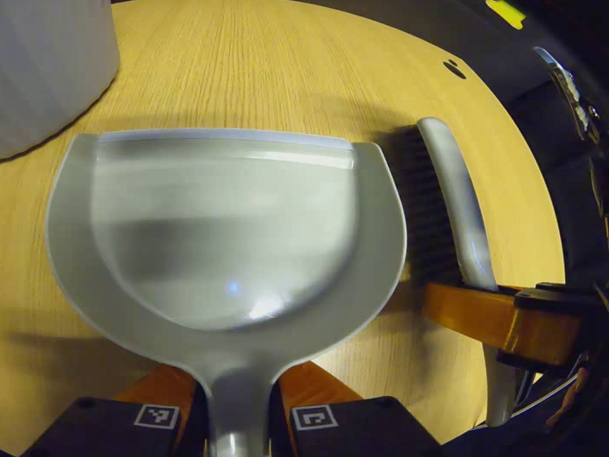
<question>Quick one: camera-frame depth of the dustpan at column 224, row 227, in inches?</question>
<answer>5.3 in</answer>
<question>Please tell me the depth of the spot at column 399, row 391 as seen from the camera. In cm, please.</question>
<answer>15.1 cm</answer>
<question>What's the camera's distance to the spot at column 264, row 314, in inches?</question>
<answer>5.1 in</answer>
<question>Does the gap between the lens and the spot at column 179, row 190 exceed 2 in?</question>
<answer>yes</answer>
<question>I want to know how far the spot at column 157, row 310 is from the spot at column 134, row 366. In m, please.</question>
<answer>0.041 m</answer>
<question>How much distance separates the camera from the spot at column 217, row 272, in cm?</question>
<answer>12.9 cm</answer>
